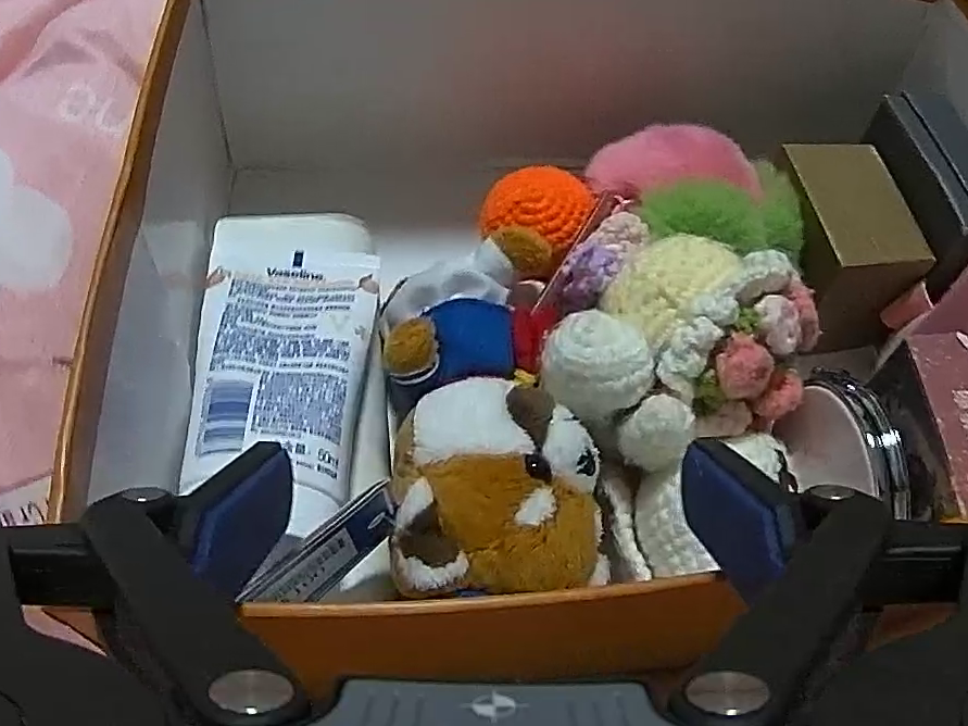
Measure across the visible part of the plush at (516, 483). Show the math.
True size ≈ 5.5 cm
Edge pixels: (391, 493), (598, 478)
Size in pixels = √((598 − 391)² + (493 − 478)²) = 208 px
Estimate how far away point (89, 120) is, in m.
0.268
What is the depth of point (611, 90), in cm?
32.1
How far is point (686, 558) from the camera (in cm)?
20.4
